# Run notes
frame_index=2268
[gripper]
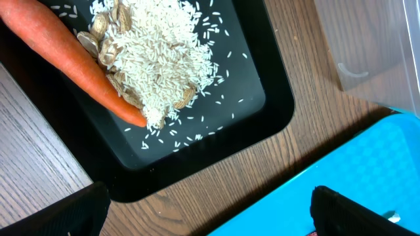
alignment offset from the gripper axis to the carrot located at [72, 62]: 10.6cm to the left and 3.9cm up
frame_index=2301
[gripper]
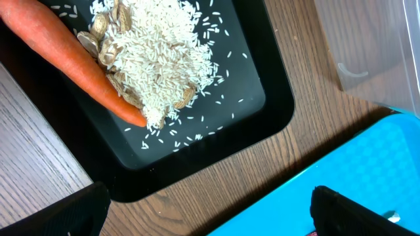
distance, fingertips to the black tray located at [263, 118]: 14.2cm
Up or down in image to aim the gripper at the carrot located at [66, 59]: up
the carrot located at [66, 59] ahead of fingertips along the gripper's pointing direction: 9.2cm
